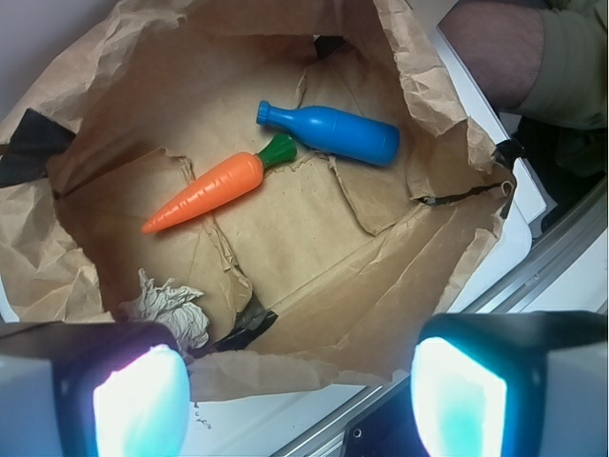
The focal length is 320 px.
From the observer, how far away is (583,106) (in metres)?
0.406

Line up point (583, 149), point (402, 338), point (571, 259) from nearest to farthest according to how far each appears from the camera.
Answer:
point (402, 338)
point (571, 259)
point (583, 149)

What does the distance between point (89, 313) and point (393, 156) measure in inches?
8.69

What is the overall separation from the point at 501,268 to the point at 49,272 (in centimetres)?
33.3

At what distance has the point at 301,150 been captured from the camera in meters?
0.259

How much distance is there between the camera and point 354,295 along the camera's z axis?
0.765 ft

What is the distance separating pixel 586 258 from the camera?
0.946 feet

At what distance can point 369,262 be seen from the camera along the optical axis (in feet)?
0.829

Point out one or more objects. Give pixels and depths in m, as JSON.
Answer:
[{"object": "white paper", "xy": [172, 309], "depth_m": 0.202}, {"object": "crinkled brown paper bag", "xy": [447, 239], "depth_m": 0.170}, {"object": "blue bottle", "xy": [333, 130], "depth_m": 0.234}, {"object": "orange carrot", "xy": [206, 191], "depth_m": 0.221}]

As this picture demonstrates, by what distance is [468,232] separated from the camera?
15.5cm

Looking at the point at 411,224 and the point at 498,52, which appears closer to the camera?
the point at 411,224

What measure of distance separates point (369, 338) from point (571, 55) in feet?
1.659

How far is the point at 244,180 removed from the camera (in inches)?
9.01

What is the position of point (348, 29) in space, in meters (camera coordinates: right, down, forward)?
(0.037, -0.129, 0.192)

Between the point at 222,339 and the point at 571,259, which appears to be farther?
the point at 571,259

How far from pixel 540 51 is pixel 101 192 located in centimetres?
53.7

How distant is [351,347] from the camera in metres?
0.145

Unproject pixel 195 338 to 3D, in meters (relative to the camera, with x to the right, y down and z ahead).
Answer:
(-0.061, 0.068, 0.202)
